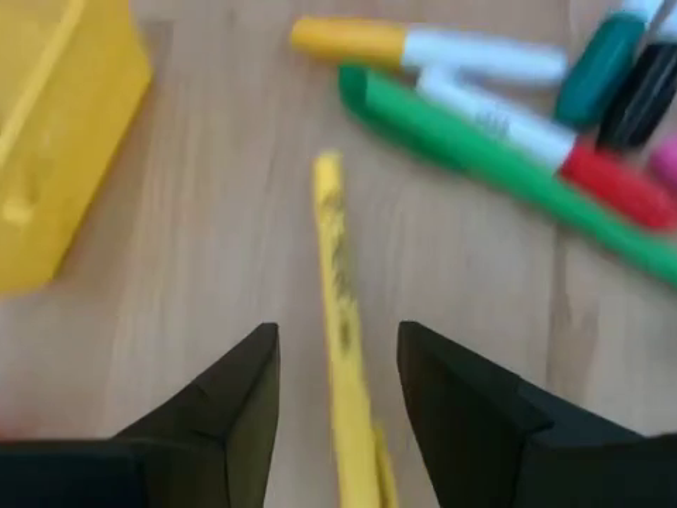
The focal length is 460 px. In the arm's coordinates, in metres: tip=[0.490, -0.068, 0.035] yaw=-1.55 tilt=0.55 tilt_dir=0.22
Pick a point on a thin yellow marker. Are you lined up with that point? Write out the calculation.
Thin yellow marker: pixel (332, 268)
Where the gripper would land: (335, 340)
Offset right in the picture ~ -0.001 m
Offset up in the picture ~ 0.022 m
Picture right, in the arm's axes = (cos(yaw), sin(yaw)) = (cos(-1.55), sin(-1.55)) = (0.021, -1.000)
Picture up, in the arm's axes = (-sin(yaw), cos(yaw)) = (1.000, 0.021)
Move = offset right * picture right + offset up * picture up = -0.001 * (0.021, -1.000) + 0.022 * (1.000, 0.021) = (0.022, 0.001) m
New position = tip + move = (0.490, -0.068) + (0.022, 0.001) = (0.512, -0.067) m
Length of the move = sqrt(0.022**2 + 0.001**2) = 0.022 m
Lined up (within 0.02 m)? 0.022 >= 0.02, so no
